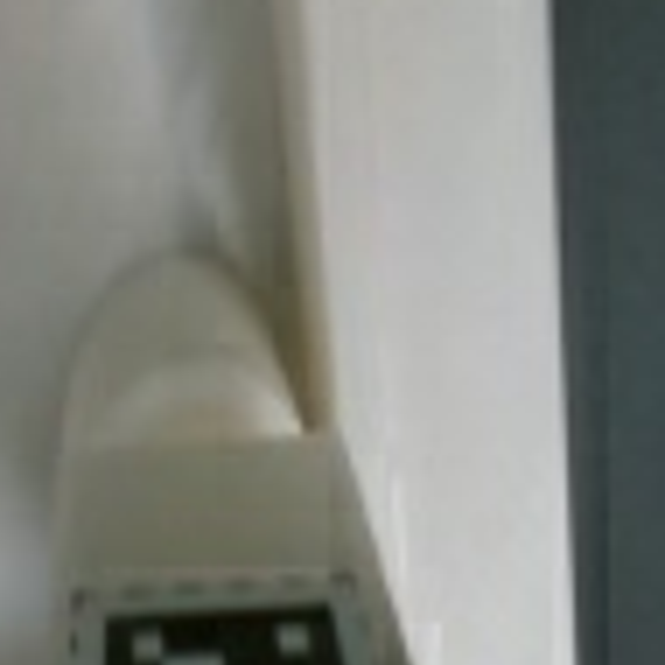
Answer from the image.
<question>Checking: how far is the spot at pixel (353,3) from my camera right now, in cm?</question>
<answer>12.6 cm from the camera.</answer>
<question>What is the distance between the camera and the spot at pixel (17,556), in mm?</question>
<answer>The depth is 155 mm.</answer>
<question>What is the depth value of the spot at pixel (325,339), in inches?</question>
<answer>Roughly 5.3 in.</answer>
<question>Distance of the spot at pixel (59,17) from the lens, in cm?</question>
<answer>Looks like 14.5 cm.</answer>
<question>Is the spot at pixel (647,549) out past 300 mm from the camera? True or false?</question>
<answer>False</answer>
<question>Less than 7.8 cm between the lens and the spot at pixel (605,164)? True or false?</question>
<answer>False</answer>
